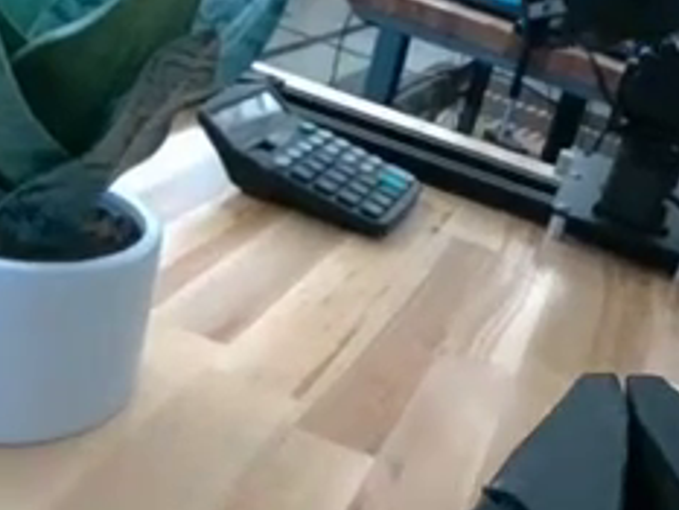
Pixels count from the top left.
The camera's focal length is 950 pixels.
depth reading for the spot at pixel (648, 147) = 70.9 cm
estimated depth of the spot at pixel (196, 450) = 38.9 cm
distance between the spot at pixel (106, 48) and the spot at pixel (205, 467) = 15.9 cm
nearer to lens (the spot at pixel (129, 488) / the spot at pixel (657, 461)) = The spot at pixel (657, 461)
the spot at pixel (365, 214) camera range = 63.9 cm
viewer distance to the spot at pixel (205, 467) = 38.0 cm
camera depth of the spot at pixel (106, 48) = 32.4 cm
